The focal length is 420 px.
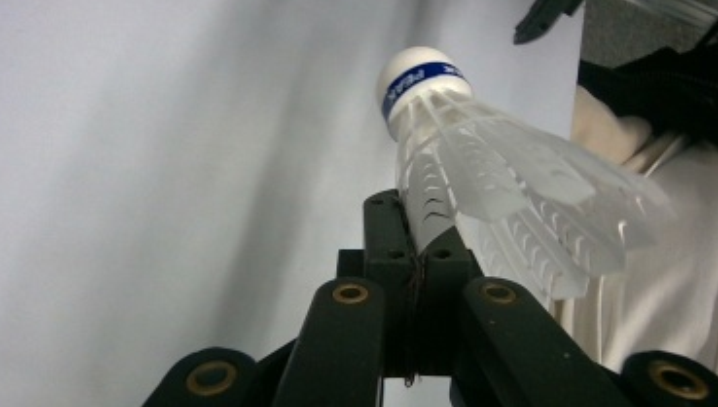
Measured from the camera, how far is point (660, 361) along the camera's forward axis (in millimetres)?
60

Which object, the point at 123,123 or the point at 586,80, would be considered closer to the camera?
the point at 123,123

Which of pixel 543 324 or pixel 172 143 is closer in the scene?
pixel 543 324

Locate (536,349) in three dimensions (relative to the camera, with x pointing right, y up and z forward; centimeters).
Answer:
(2.6, -2.1, 6.0)

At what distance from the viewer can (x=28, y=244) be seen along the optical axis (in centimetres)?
19.8

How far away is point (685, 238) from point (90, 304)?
352 mm

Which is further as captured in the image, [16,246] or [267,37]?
[267,37]

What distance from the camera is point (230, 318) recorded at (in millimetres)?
206

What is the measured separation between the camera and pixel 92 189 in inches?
8.25

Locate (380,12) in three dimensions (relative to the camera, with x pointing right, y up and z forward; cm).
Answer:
(1.4, 12.0, 26.9)

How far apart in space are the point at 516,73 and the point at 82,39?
25.7 centimetres

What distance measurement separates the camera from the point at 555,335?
0.063 m

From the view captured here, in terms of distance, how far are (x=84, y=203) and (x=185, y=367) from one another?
0.612 ft

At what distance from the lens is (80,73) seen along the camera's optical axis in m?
0.224

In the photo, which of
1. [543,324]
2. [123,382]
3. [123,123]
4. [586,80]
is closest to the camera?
[543,324]

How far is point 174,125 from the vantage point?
0.741 feet

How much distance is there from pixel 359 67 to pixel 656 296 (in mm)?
237

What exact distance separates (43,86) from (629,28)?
4.303 ft

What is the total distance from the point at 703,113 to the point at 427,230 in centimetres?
33.7

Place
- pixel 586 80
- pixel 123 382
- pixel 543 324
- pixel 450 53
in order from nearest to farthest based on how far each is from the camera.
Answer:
pixel 543 324
pixel 123 382
pixel 450 53
pixel 586 80

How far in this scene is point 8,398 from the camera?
0.594ft

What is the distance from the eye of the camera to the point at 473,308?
7.1 cm

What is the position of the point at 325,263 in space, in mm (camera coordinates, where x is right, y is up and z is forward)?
(-17, -32, 222)
